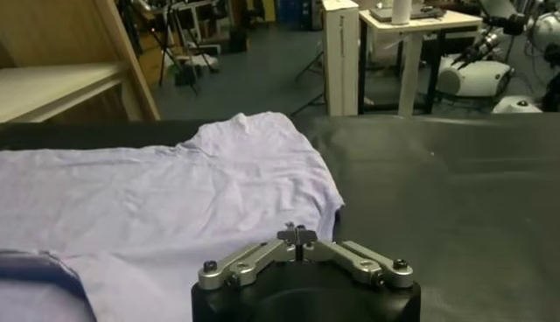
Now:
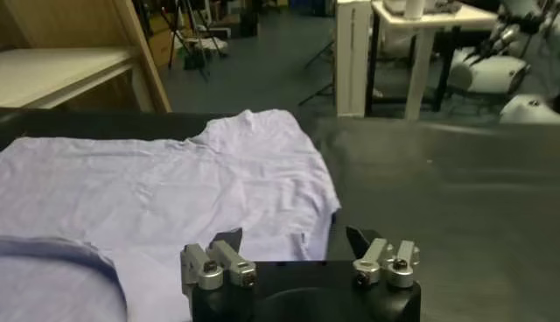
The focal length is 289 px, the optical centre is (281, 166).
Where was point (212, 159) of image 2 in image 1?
[205, 163]
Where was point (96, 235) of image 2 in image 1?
[78, 246]
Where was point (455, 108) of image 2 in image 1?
[446, 113]
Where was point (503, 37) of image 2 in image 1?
[487, 40]
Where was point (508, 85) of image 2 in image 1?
[495, 87]
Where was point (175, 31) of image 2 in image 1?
[165, 49]
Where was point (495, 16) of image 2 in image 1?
[480, 18]
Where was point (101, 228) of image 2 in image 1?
[85, 240]
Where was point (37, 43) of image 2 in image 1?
[23, 62]
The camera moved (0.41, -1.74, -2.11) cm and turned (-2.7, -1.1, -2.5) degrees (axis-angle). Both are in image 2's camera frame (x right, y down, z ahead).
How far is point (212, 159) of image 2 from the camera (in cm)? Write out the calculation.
Match in image 1: (205, 163)
Lens distortion: small
With the camera's turn undone = (205, 163) rotated by (2.7, 1.1, 2.5) degrees = (211, 146)
Shift in y = 146 - 159 = -13 px
Pixels from centre = 146 - 166 = -20 px
Depth = (focal length * move down - pixels from centre * move ahead) / shift = (289 * (-1.74) - (-20) * (-2.11)) / (-13) = (-502.86 - 42.2) / (-13) = -545.06 / (-13) = 41.9 cm
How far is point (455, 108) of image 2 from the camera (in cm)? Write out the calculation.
Match in image 1: (446, 113)
Lens distortion: small
With the camera's turn undone = (446, 113) rotated by (2.7, 1.1, 2.5) degrees = (458, 106)
Shift in x = 458 - 455 = 3 px, too small to triangulate
Estimated depth ≈ 215.5 cm
